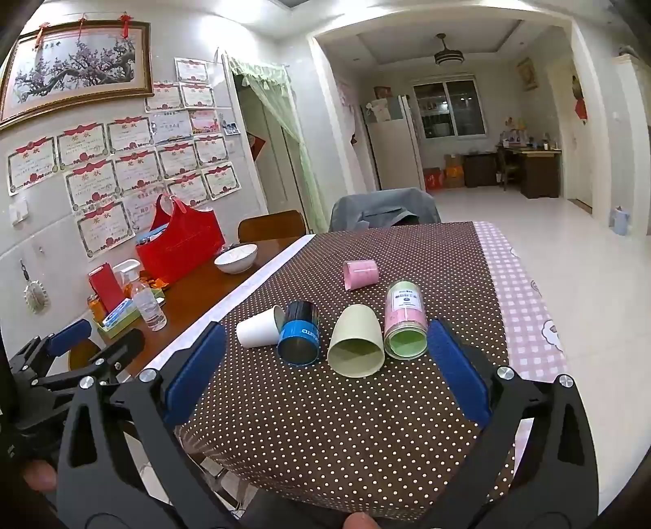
camera depth of the surface at x=386, y=166: 3.7 m
range the surface at x=514, y=217 to the surface at x=322, y=124: 2.4 m
the surface at x=452, y=97 depth: 3.8 m
the surface at x=366, y=73 depth: 3.8 m
closer to viewer the surface at x=297, y=425 vs the surface at x=514, y=217: the surface at x=297, y=425
